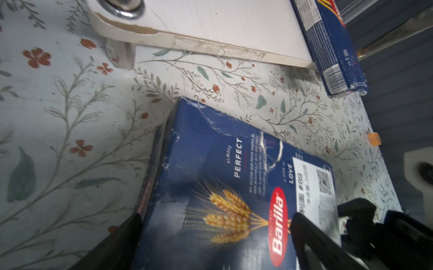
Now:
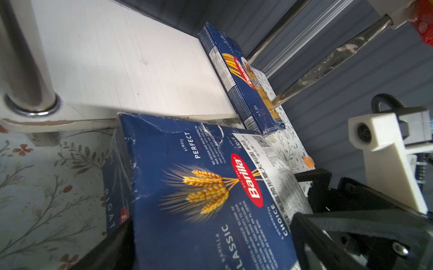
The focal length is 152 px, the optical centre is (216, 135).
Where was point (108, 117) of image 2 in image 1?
[189, 34]
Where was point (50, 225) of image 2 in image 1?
[133, 146]
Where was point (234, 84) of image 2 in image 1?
[319, 19]
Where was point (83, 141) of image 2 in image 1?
[154, 70]
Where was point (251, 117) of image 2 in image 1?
[336, 66]
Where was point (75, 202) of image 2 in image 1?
[151, 130]
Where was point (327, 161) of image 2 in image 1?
[397, 142]
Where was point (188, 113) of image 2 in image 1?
[265, 48]
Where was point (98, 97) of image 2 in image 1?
[178, 9]
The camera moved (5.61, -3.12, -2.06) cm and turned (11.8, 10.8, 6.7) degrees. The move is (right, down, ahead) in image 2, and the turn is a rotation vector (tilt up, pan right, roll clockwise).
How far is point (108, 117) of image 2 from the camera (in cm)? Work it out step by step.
Same point in image 1: (189, 34)
Lens distortion: small, but non-square pixels can throw off triangulation
Depth ≈ 15.7 cm
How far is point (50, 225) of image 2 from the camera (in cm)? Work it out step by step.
Same point in image 1: (133, 146)
Lens distortion: small, but non-square pixels can throw off triangulation
Depth ≈ 14.4 cm
